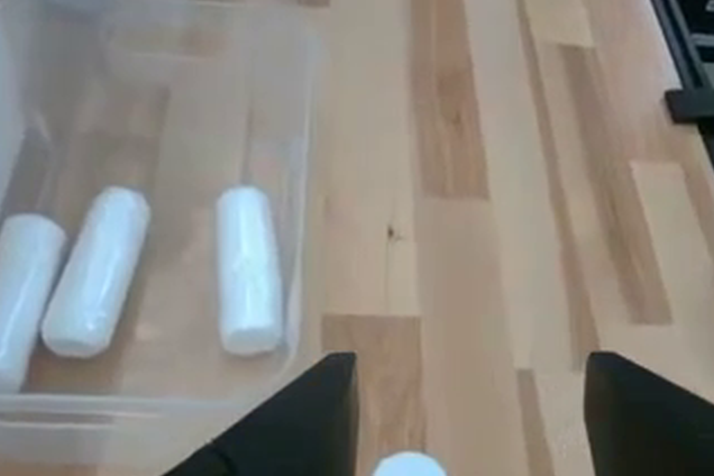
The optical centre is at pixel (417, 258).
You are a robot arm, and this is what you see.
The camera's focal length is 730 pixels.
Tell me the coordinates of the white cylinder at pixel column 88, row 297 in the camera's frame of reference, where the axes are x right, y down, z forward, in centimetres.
(-13.6, 1.6, 30.1)
